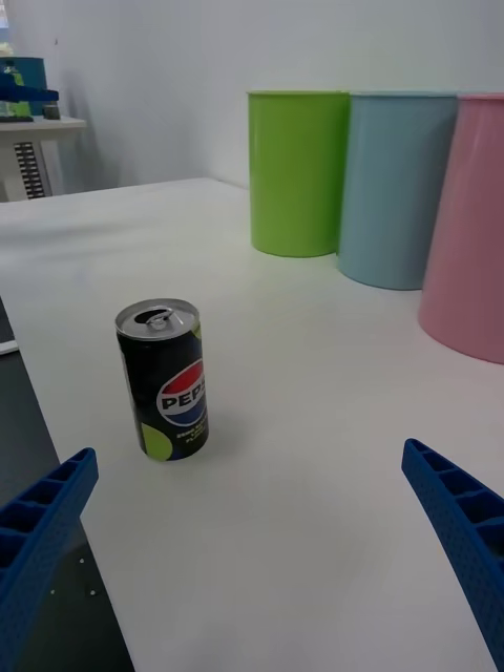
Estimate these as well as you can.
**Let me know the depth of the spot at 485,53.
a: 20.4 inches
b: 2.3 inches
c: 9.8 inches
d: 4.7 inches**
a

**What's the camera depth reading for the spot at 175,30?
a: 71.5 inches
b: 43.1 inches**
b

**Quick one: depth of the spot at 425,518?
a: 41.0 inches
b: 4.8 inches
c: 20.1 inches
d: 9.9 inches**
d

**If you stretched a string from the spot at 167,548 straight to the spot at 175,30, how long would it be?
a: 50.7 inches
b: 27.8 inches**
a

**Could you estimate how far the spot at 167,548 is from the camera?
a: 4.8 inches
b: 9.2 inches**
b

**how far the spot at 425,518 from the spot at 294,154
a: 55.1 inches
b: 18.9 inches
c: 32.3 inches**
b

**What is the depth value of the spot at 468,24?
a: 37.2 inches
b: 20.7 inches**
b

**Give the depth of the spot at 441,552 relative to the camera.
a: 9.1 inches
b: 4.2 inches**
a

